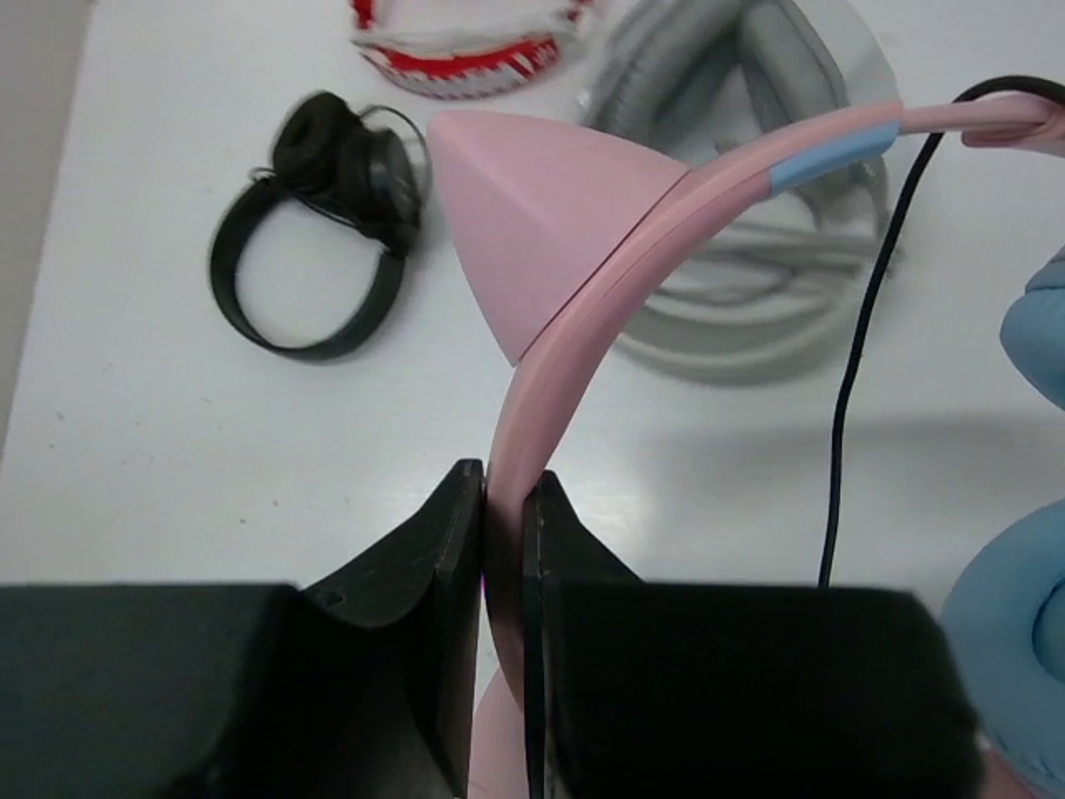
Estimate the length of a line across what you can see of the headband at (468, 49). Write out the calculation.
Physical span ≈ 15.2 cm
Endpoints: (361, 49), (573, 49)
Apparent span = 573 - 361 = 212 px
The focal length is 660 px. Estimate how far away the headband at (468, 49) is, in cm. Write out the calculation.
Depth = focal length * physical span / apparent span = 660 * 15.2 / 212 = 47.3 cm
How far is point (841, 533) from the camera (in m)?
0.342
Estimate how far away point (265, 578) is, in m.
0.412
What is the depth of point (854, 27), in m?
0.307
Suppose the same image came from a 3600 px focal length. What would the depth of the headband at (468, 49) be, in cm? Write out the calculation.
Depth = focal length * physical span / apparent span = 3600 * 15.2 / 212 = 258.1 cm
